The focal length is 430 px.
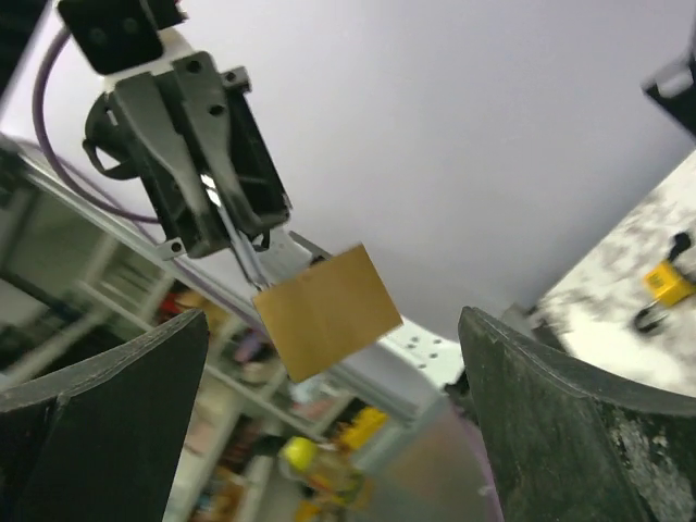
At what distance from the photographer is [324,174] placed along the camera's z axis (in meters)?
0.720

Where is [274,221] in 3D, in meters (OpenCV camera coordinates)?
(-0.038, -0.021, 0.214)

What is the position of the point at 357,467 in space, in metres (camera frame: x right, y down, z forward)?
(0.012, 0.401, 0.836)

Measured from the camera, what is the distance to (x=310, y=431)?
2498 millimetres

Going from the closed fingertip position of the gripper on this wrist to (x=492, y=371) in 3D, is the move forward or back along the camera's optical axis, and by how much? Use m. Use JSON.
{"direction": "back", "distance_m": 0.029}

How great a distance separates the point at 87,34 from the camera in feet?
0.730

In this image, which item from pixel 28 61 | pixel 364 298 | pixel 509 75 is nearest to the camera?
pixel 364 298

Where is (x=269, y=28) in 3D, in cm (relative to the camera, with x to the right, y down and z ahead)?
(-12.6, -36.2, 65.4)

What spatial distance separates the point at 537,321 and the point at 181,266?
61.6 centimetres

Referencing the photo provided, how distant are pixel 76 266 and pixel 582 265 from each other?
9.263 ft

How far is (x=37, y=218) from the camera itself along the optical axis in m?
2.622

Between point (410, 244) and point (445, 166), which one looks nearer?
point (445, 166)

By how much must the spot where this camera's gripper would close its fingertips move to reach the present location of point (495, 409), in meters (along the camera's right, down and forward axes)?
(0.046, 0.021, -0.032)

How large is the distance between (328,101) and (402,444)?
0.632 m

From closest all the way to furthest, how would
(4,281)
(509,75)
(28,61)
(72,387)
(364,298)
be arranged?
(72,387)
(364,298)
(509,75)
(28,61)
(4,281)

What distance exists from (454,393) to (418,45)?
504 mm

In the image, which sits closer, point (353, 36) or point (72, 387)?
point (72, 387)

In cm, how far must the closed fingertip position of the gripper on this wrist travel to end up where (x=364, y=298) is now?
7.6

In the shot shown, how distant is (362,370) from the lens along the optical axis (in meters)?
0.828

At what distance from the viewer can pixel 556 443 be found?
0.276ft

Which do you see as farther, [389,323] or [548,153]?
[548,153]

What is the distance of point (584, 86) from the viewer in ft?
2.100

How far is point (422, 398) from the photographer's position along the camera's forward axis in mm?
842

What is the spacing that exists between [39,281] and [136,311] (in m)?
0.630

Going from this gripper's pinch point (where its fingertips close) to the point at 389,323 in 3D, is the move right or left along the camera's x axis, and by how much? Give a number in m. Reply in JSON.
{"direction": "right", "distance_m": 0.026}

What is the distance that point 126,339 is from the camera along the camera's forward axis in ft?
8.165

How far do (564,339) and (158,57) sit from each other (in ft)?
1.960
